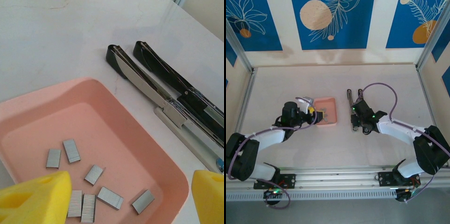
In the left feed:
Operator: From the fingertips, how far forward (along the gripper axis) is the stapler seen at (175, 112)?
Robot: Roughly 18.0 centimeters ahead of the tips.
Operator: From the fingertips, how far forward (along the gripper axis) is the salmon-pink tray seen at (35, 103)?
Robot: Roughly 11.2 centimeters ahead of the tips.
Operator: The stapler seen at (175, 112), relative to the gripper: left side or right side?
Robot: Easy: right.
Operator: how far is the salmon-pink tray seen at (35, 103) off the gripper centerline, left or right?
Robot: Best guess: 10.3 centimeters left.
